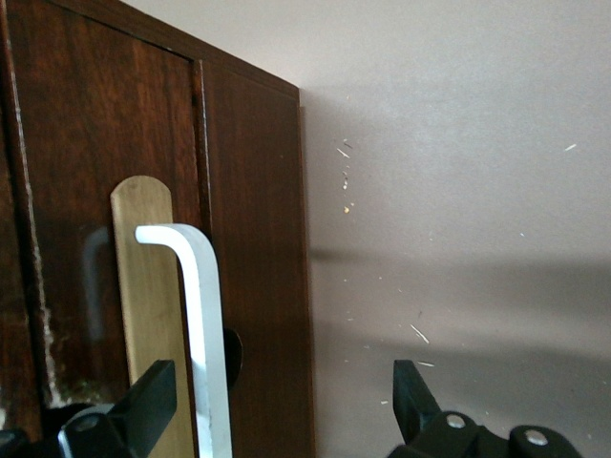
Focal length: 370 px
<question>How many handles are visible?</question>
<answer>One handle.</answer>
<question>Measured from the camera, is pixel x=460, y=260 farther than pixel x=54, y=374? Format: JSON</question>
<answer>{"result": true}</answer>
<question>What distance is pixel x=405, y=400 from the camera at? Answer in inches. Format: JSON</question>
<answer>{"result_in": 5.1}</answer>
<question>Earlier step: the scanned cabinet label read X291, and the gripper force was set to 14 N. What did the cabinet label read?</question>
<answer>The cabinet label read X291.</answer>
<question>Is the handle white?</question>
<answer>Yes, the handle is white.</answer>
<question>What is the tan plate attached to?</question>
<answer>The tan plate is on the dark brown wooden panel.</answer>
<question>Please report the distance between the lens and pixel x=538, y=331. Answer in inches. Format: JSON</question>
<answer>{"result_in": 9.0}</answer>
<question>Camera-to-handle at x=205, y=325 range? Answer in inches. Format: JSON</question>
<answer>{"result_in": 5.7}</answer>
